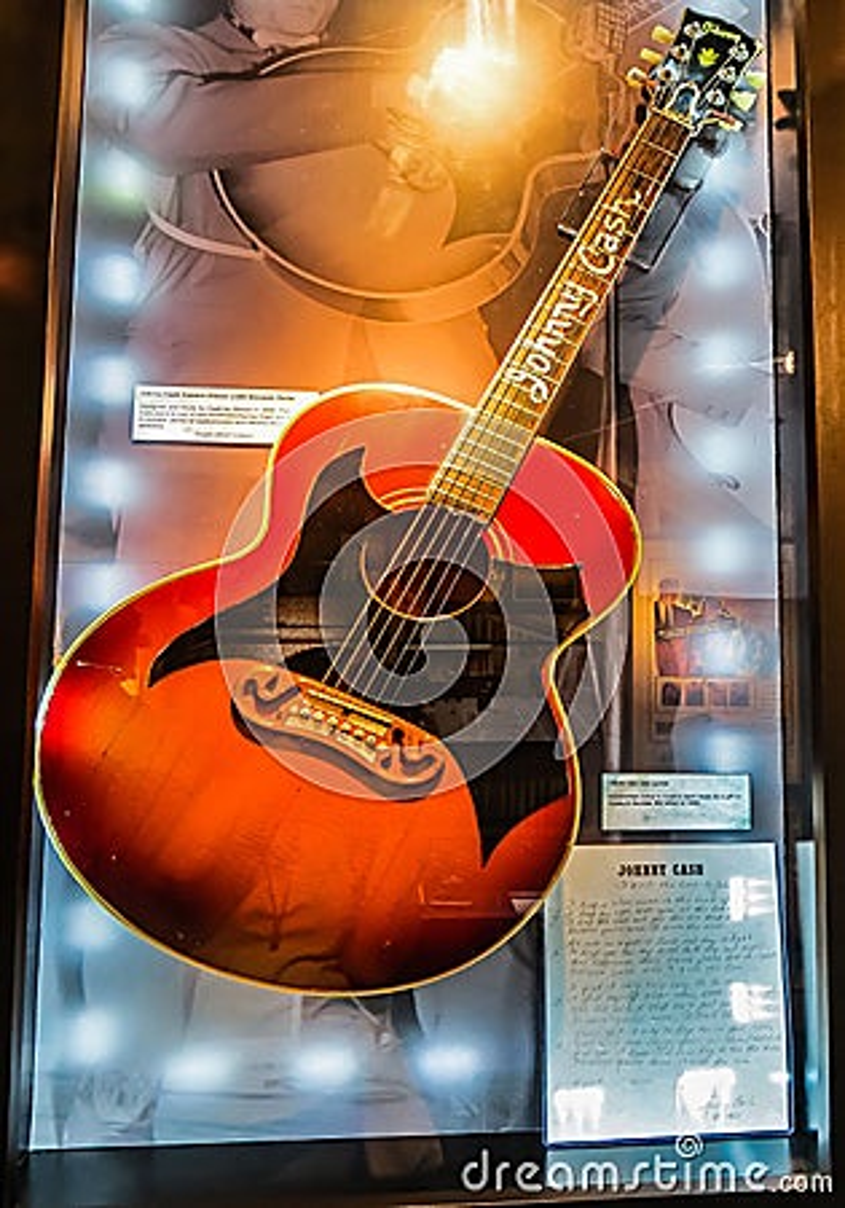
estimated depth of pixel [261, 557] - 1.46m
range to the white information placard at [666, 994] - 1.47m
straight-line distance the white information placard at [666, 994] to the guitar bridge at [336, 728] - 0.41m
